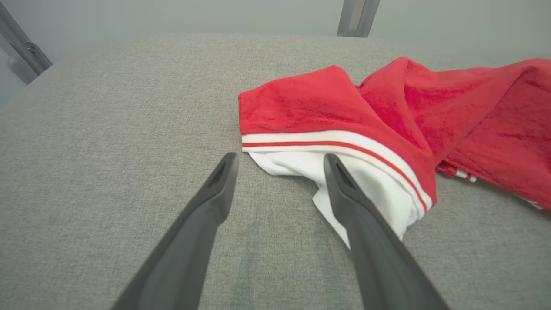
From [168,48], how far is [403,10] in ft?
2.079

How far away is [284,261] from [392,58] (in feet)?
1.017

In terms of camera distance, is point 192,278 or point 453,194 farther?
point 453,194

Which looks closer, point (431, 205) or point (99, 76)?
point (431, 205)

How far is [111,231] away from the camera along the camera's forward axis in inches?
6.11

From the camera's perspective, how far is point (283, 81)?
0.183 m

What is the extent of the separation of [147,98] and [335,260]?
0.249 m

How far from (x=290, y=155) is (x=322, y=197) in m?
0.041

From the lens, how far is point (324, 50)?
310 mm

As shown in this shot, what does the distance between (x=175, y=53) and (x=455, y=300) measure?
1.308ft

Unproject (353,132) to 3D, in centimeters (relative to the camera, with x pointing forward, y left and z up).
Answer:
(14.6, -5.4, 1.6)

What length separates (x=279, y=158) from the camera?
0.172 meters

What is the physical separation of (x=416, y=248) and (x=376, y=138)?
86 millimetres

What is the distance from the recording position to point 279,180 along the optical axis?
0.179m

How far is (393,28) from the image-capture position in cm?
60.9

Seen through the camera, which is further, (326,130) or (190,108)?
(190,108)

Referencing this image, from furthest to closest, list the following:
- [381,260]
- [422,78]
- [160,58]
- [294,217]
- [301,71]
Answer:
[160,58]
[301,71]
[422,78]
[294,217]
[381,260]

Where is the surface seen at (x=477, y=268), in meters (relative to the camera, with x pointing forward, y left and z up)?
(0.145, -0.143, -0.081)

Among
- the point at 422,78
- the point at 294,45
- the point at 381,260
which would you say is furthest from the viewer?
the point at 294,45

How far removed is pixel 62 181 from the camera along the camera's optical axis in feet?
0.581

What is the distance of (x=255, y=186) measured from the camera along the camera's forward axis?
175 millimetres

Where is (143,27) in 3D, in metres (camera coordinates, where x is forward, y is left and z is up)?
(0.596, 0.390, 0.377)

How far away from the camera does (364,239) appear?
0.221 ft
